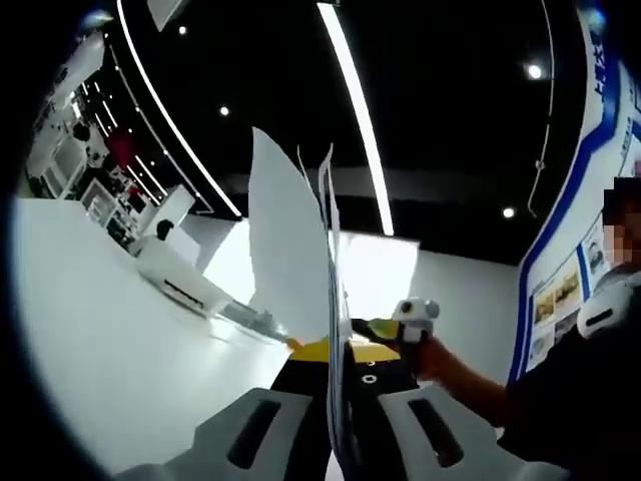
What distance is the point at (480, 267) from the camera at?
(A) 3.49 meters
(B) 5.09 meters
(C) 7.42 meters
(D) 2.40 meters
Answer: D
depth from camera for the point at (462, 300)
(A) 1.24 meters
(B) 2.23 meters
Answer: B
I'd like the distance from the camera to the point at (397, 207).
(A) 1.26 meters
(B) 0.58 meters
(C) 2.77 meters
Answer: C
So which is further, the point at (238, 193) or the point at (367, 302)?
(A) the point at (367, 302)
(B) the point at (238, 193)
Answer: B
From the point at (367, 302), how far is the point at (462, 300)?
(A) 1.24 meters
(B) 0.72 meters
Answer: A
Checking: how far is the point at (361, 175) from my camera right now?
(A) 1.48 meters
(B) 2.63 meters
Answer: B
What's the depth of the point at (217, 270) in this frame?
(A) 1.97 meters
(B) 1.01 meters
(C) 3.85 meters
Answer: C
